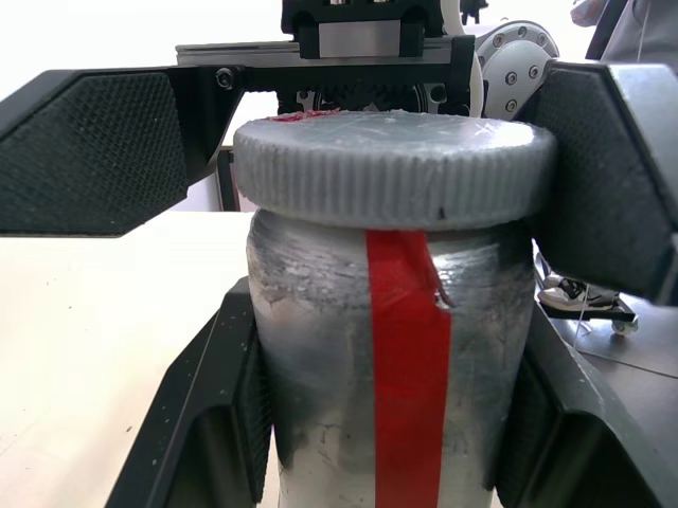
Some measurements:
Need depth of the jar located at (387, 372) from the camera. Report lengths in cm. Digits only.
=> 5.8
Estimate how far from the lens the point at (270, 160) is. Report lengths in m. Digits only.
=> 0.056
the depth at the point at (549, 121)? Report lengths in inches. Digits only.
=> 2.5
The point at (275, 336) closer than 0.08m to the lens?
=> yep
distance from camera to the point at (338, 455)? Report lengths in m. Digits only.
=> 0.065
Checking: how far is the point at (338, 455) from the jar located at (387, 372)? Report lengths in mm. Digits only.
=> 18
